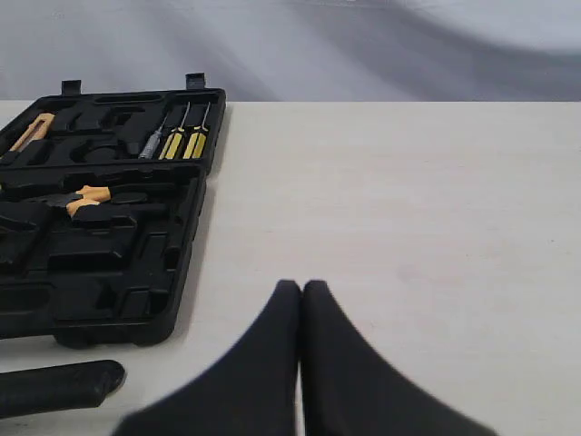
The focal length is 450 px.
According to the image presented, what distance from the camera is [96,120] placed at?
53.5 cm

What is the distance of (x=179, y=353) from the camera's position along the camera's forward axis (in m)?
0.302

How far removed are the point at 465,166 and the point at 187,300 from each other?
30.9cm

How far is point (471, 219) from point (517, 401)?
170mm

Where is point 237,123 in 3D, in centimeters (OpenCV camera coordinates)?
(-6.7, -9.8, 58.0)

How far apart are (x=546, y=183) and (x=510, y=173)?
0.107 feet

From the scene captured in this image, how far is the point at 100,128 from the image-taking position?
0.520 meters

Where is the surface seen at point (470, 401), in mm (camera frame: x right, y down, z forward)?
(106, 118, 264)

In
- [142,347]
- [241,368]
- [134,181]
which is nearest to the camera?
[241,368]

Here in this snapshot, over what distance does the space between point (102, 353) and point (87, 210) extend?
13.7 cm

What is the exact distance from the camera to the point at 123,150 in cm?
48.0

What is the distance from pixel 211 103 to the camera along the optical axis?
1.894ft

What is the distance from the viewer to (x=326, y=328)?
8.9 cm

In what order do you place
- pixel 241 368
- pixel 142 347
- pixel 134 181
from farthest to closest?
pixel 134 181
pixel 142 347
pixel 241 368

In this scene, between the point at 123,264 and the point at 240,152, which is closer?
the point at 123,264

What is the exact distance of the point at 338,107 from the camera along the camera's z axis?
603mm

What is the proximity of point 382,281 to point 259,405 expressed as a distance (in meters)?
0.295

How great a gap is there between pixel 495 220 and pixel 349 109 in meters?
0.264

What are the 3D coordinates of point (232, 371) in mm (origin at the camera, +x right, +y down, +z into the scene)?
(-9, 28, 72)

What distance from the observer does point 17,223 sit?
381 mm

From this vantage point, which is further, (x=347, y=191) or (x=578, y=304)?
(x=347, y=191)

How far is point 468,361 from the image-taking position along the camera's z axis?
0.935ft

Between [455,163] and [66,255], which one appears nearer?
[66,255]
